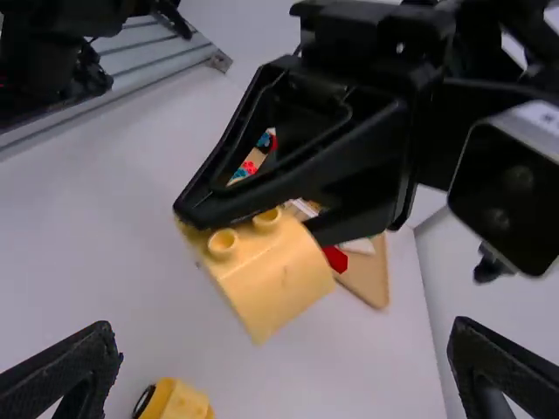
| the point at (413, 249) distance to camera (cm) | 83.3 |
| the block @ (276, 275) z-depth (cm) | 10.0 |
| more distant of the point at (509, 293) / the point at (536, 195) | point at (509, 293) |
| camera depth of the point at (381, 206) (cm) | 14.2 |
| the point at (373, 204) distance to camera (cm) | 14.3 |
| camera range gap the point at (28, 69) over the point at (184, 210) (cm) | 22.5 |
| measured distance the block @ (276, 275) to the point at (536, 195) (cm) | 8.2 |
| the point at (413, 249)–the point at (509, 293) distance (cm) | 25.4 |
